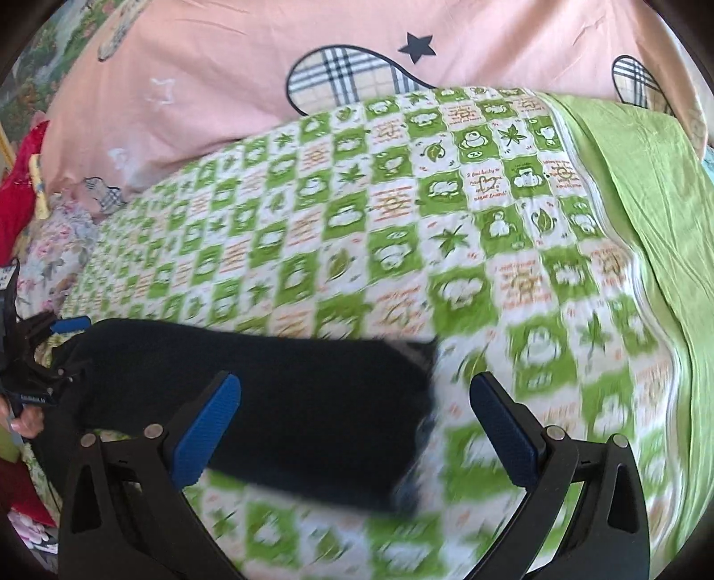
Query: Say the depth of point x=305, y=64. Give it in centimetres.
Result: 25.1 cm
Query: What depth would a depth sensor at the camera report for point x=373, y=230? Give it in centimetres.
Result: 21.0 cm
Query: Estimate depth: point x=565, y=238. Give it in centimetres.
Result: 15.6 cm
